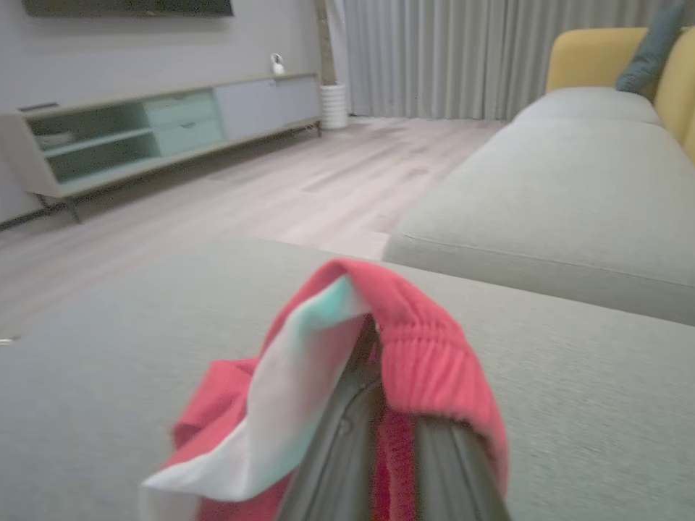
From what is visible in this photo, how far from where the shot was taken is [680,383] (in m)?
0.22

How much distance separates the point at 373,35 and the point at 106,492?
4259 millimetres

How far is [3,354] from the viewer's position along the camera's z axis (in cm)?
38.8

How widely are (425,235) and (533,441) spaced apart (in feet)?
1.37

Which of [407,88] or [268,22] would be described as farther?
[407,88]

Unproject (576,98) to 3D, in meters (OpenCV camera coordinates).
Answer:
(1.099, -0.788, 1.636)

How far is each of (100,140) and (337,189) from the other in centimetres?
120.1

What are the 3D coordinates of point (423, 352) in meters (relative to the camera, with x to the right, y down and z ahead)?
(0.017, 0.020, 0.075)

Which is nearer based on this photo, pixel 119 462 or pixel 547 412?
pixel 547 412

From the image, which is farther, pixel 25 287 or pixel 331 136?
pixel 331 136

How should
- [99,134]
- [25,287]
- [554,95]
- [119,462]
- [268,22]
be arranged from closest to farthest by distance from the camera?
[119,462], [25,287], [554,95], [99,134], [268,22]

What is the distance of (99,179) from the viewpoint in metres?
1.93

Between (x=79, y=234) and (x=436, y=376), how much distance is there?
6.888 ft

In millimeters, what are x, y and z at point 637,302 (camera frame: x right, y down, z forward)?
(377, 53, 415)

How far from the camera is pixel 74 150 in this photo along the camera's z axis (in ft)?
6.33

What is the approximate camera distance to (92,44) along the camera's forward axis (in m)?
2.06

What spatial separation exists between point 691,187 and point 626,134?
0.43 m

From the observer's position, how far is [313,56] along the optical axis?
3.45 meters

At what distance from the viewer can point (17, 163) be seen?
1837 millimetres

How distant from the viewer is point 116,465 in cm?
24.0

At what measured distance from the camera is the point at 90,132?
1.97 metres

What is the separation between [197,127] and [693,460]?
2.57 m

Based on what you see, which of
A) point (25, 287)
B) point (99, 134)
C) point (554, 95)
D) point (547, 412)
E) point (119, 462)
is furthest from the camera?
point (99, 134)
